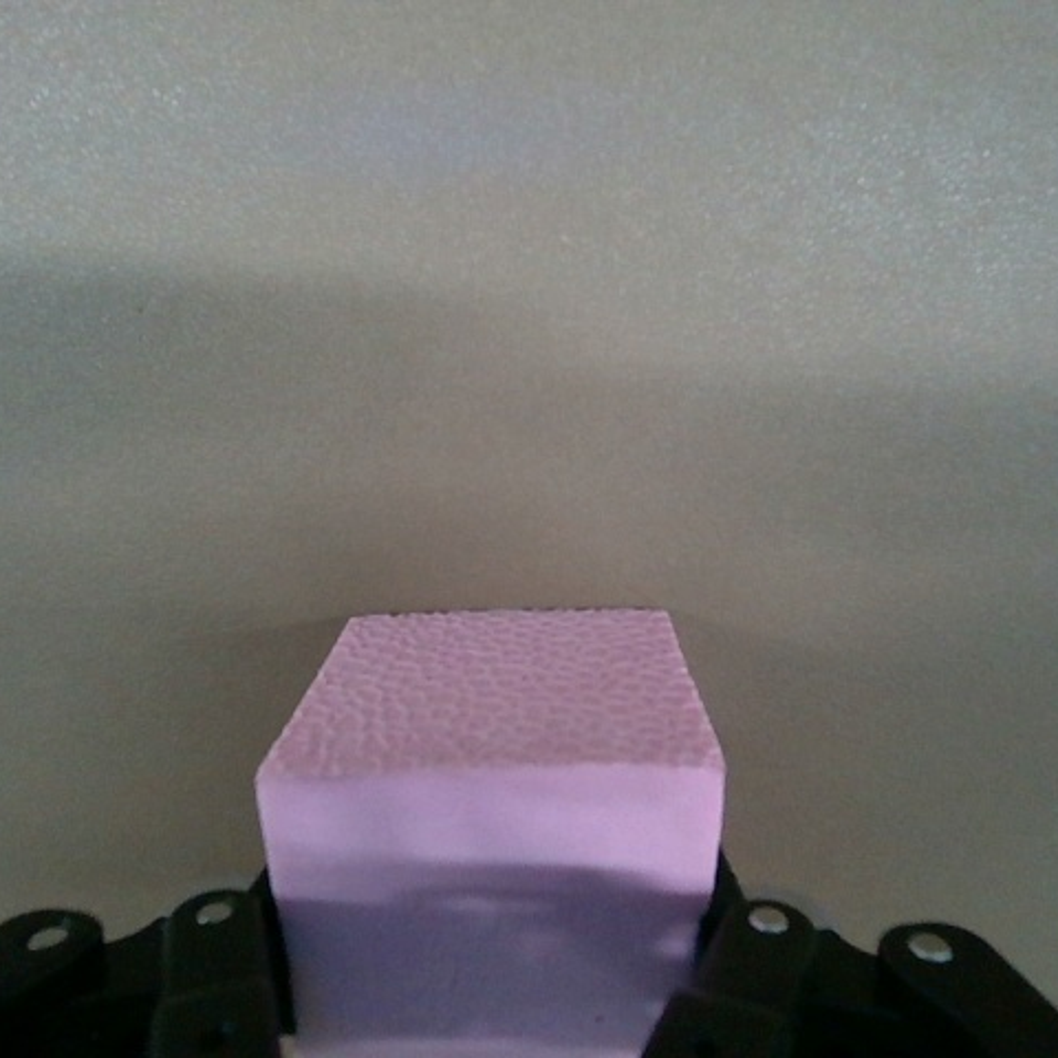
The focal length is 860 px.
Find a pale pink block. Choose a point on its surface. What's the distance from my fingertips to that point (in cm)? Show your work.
Where the fingertips would meet: pixel (511, 861), depth ≈ 16.4 cm
Pale pink block: pixel (492, 787), depth ≈ 10.7 cm
Ahead = object depth - fingertip depth = 10.7 - 16.4 = -5.7 cm
Right of the fingertips ≈ 0.1 cm
Down from the fingertips ≈ -3.1 cm
Straight-line distance = √(ahead² + right² + down²) = √((-5.7)² + 0.1² + (-3.1)²) = 6.5 cm
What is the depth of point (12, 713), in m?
0.164
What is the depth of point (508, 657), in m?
0.140
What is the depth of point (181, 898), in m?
0.178
